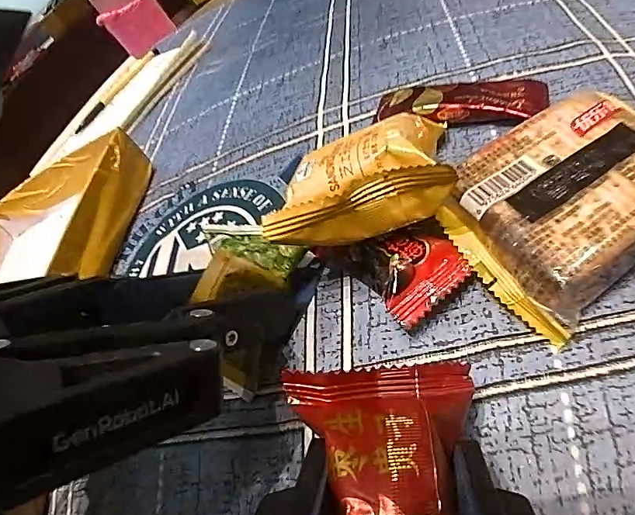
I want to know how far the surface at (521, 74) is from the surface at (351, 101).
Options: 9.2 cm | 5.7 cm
9.2 cm
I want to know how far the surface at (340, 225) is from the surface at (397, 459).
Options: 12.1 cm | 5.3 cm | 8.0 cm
8.0 cm
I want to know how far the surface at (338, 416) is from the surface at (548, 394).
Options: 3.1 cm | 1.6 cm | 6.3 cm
6.3 cm
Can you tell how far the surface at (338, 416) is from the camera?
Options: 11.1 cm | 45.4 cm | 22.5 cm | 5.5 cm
11.1 cm
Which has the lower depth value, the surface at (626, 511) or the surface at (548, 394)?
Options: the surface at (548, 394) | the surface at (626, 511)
the surface at (626, 511)
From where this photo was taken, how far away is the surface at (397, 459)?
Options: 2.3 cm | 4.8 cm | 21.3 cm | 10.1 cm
10.1 cm
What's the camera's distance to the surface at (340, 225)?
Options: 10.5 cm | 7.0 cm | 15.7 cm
15.7 cm
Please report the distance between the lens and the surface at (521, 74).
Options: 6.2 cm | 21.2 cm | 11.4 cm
21.2 cm
